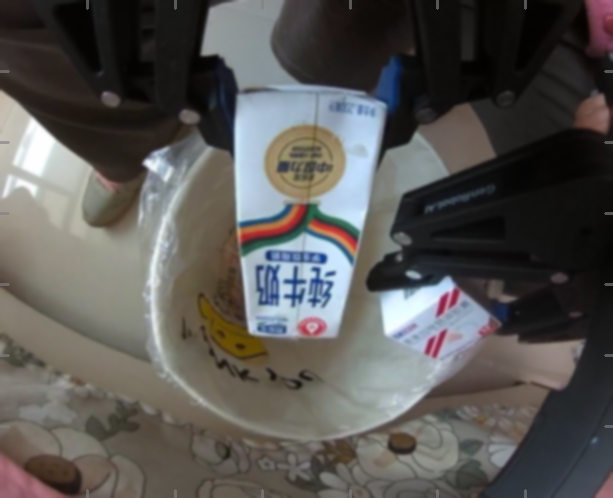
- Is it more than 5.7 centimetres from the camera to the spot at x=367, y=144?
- Yes.
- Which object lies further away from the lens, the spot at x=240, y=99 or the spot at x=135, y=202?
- The spot at x=135, y=202.
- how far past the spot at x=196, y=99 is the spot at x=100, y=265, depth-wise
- About 29.0 centimetres.
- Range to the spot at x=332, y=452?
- About 16.2 centimetres.
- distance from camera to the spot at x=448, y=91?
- About 5.9 centimetres.
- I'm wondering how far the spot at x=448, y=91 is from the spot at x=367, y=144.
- About 3.2 centimetres.
